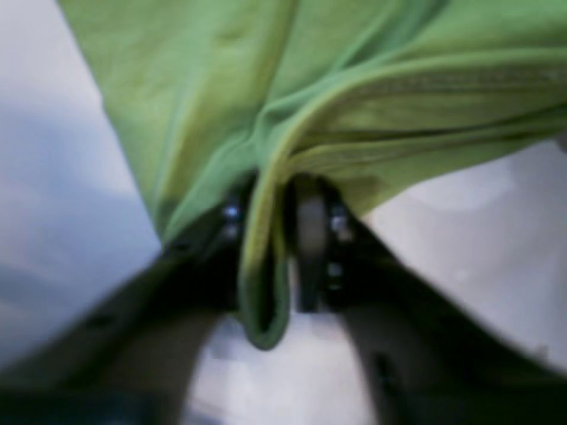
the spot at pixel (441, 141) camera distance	10.6 centimetres.
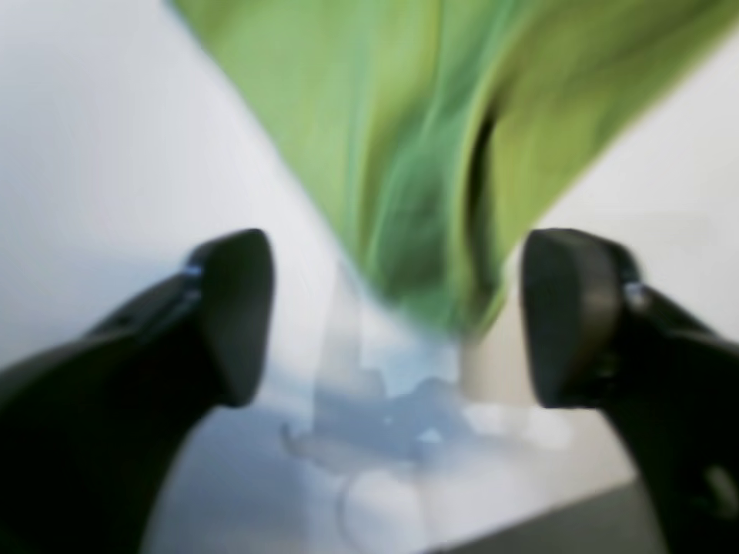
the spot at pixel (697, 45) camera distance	10.8 centimetres.
